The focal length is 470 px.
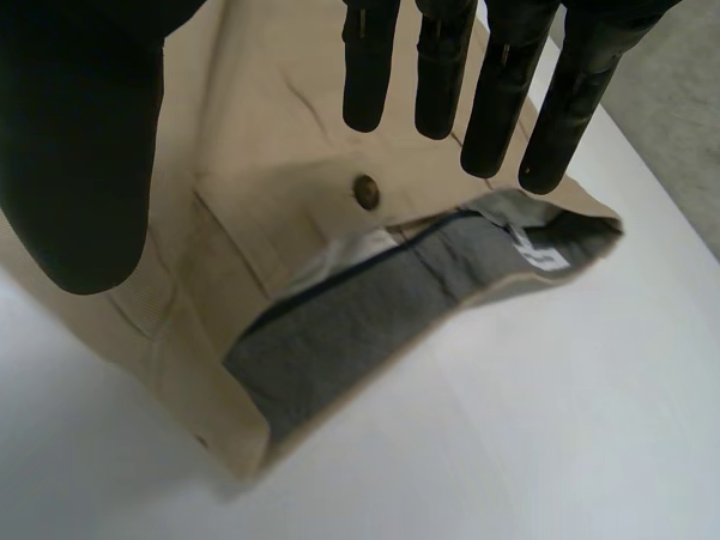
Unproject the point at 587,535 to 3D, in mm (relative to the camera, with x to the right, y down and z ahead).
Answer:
(108, 127, 225)

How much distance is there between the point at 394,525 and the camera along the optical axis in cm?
17.9

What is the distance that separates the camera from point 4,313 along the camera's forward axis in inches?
5.84

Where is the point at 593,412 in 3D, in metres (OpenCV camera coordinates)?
(0.135, 0.082, 0.273)

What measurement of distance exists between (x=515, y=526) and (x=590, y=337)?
0.148 m

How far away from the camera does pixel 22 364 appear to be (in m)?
0.144

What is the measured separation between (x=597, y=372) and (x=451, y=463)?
5.54 inches

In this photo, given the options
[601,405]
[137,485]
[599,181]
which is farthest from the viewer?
[599,181]

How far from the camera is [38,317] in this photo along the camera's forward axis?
153 millimetres

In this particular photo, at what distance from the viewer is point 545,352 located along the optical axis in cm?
27.6

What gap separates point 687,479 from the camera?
295 millimetres

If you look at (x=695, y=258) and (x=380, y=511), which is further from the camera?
(x=695, y=258)

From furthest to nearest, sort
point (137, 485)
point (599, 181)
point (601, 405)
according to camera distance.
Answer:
point (599, 181)
point (601, 405)
point (137, 485)

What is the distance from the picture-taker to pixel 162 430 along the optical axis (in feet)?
0.505

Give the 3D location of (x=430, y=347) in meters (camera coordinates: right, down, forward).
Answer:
(0.035, 0.038, 0.233)

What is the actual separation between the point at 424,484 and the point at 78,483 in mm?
125

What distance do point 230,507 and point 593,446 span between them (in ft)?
0.656

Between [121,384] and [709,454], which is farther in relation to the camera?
[709,454]

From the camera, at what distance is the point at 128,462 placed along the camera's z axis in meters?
0.144

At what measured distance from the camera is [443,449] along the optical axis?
0.679ft

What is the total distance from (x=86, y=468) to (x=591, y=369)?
0.891ft

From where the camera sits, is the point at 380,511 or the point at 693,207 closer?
the point at 380,511
